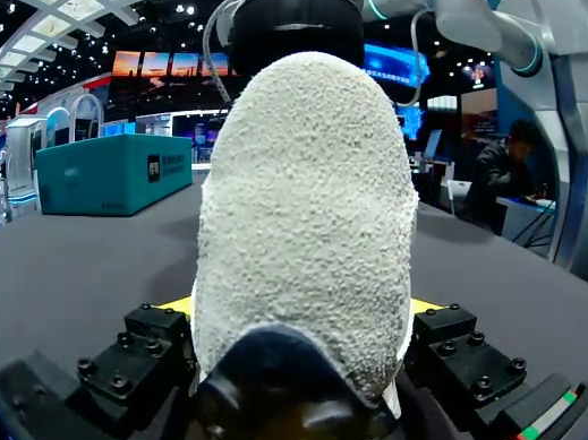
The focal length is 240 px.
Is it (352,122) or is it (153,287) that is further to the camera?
(153,287)

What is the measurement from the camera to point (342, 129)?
58 mm

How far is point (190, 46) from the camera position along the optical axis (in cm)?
419.1

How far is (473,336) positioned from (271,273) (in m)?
0.07

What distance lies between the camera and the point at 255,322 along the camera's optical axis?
0.06 metres

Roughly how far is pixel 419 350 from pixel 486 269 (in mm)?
209

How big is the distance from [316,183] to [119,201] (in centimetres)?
41.0

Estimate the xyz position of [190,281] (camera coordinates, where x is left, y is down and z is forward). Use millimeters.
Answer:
(87, 52, 185)

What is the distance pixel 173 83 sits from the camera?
14.469ft

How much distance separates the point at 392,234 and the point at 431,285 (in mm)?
164

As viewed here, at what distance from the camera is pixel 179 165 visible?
561 mm

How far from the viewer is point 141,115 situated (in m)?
4.38

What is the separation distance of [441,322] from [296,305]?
0.163ft

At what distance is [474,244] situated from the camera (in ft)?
0.86

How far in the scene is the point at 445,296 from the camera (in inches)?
6.32

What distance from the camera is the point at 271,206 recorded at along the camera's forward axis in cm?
5.8

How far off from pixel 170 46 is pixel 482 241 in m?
6.44

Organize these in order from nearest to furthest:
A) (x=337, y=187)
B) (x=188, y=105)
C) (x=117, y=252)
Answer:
(x=337, y=187) < (x=117, y=252) < (x=188, y=105)

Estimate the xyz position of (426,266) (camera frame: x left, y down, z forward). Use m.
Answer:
(-0.134, 0.049, 0.216)

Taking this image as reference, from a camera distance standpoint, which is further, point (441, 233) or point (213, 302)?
point (441, 233)

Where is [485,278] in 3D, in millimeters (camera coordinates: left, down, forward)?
(-188, 62, 177)

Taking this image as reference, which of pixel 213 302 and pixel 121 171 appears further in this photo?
pixel 121 171

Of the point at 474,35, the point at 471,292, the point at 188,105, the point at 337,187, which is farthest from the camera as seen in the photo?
the point at 188,105
